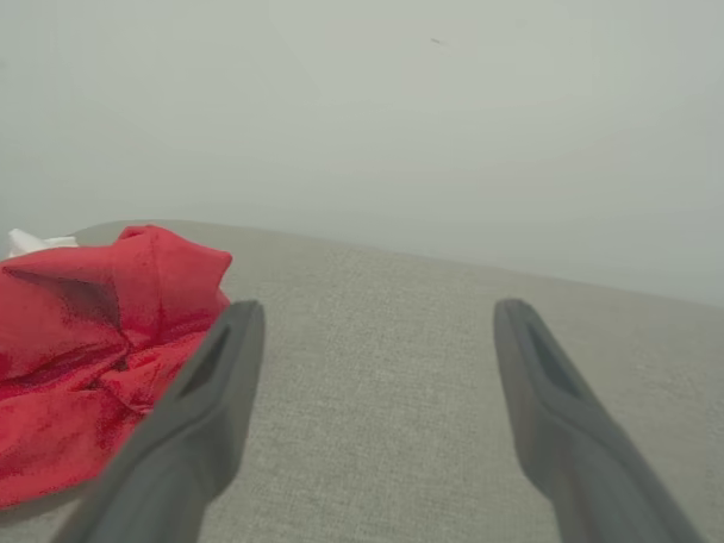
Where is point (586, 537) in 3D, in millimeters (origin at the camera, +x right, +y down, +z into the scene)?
(25, 30, 64)

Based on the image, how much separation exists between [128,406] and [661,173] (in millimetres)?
542

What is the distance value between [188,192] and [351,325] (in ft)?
1.397

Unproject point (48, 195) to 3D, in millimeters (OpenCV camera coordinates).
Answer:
(-415, -100, 789)

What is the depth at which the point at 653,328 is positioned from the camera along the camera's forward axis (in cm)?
41.1

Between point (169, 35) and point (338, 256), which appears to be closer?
point (338, 256)

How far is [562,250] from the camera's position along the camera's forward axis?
0.642 meters

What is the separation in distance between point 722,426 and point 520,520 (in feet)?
0.479

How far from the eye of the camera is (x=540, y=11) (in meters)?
0.549

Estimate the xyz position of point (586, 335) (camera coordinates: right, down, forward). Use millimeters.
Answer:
(154, 44, 393)

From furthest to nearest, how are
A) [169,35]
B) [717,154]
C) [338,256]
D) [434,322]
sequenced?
[169,35] → [717,154] → [338,256] → [434,322]

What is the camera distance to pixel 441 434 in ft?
0.965

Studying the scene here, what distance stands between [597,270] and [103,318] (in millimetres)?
530

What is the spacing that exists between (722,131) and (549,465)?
60.0cm

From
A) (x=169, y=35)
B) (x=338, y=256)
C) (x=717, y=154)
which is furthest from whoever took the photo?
(x=169, y=35)

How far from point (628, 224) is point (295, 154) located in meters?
0.376

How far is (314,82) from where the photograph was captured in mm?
632

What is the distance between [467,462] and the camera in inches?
10.93

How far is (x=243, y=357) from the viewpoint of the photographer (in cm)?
9.2

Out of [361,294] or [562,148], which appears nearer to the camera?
[361,294]

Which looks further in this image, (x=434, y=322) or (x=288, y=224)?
(x=288, y=224)

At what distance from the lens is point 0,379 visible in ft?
0.858

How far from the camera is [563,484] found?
0.072 meters
